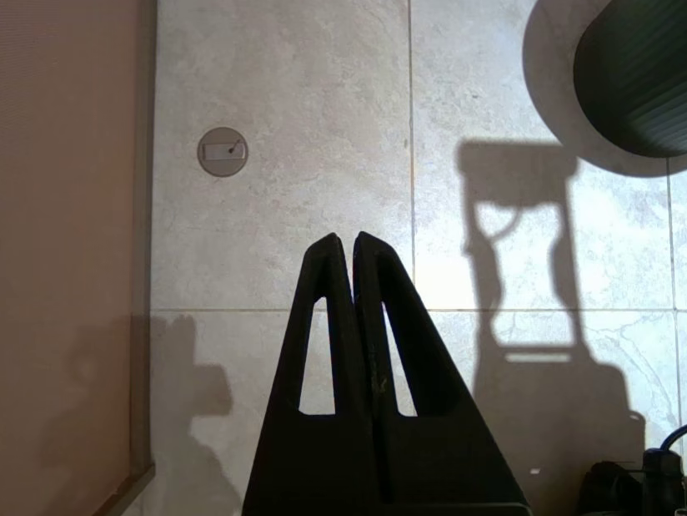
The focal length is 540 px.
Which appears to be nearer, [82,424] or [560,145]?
[82,424]

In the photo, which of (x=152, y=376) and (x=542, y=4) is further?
(x=542, y=4)

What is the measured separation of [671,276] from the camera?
2.161ft

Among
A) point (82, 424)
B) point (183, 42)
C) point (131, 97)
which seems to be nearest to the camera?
point (82, 424)

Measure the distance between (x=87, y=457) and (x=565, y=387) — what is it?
1.685ft

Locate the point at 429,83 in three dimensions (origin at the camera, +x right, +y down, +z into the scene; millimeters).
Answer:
(98, -206, 658)

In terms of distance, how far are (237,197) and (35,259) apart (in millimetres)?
280

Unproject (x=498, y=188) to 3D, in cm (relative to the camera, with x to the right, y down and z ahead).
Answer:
(17.7, -8.1, 65.2)

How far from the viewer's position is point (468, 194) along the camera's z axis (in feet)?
2.13

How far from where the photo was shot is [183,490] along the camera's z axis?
0.58m

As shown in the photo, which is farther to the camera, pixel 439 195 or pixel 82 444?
pixel 439 195

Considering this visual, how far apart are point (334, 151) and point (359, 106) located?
62mm

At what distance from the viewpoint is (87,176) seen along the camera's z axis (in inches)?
17.72

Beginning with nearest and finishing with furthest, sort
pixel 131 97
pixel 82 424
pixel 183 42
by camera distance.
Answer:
pixel 82 424 → pixel 131 97 → pixel 183 42

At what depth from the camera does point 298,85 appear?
2.106ft

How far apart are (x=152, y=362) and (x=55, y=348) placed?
7.88 inches

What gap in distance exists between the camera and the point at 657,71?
0.53 meters

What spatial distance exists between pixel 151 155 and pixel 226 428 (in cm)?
32.5

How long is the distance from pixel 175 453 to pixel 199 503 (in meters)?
0.06

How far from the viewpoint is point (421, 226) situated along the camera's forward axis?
0.64m

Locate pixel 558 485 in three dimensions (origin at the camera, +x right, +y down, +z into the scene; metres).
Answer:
(0.240, 0.257, 0.621)

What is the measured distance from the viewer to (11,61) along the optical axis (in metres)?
0.34

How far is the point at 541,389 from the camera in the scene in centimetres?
63.2
